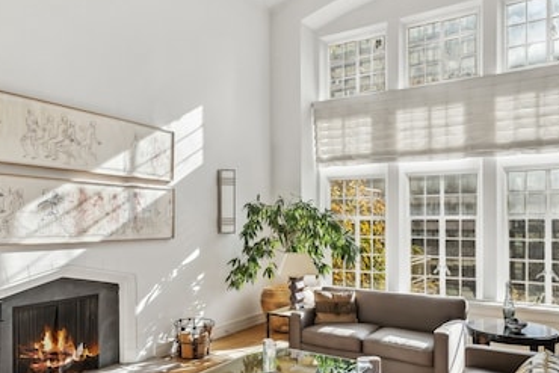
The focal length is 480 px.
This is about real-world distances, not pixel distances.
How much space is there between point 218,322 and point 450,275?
9.73 ft

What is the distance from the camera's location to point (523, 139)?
559 centimetres

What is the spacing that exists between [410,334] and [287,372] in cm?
152

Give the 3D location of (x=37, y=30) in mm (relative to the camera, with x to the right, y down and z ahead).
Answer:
(-2000, -1272, 3912)

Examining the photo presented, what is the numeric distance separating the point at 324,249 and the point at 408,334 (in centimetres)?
229

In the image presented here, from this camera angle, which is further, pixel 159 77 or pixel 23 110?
pixel 159 77

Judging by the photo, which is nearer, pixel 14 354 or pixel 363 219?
pixel 14 354

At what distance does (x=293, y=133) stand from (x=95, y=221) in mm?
3368

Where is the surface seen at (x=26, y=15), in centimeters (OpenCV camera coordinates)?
(-204, -137, 383)

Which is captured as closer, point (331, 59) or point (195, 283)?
point (195, 283)

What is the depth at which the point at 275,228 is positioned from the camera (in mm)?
5932

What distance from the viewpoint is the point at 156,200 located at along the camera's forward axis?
4967 mm

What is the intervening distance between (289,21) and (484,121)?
3.02m

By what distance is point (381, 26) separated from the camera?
6761 mm

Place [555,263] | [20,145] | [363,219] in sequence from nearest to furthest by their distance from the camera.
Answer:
[20,145] < [555,263] < [363,219]

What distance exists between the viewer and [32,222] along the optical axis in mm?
3727

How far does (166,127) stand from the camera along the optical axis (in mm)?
5172

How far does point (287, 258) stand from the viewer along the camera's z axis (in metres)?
5.33

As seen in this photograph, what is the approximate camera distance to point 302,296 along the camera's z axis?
514 cm

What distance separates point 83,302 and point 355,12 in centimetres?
524

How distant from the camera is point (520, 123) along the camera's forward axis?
18.5ft

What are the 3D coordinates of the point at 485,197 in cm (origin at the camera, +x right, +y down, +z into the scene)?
(245, 14, 583)

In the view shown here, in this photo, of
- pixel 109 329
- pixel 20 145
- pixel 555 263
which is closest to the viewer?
pixel 20 145
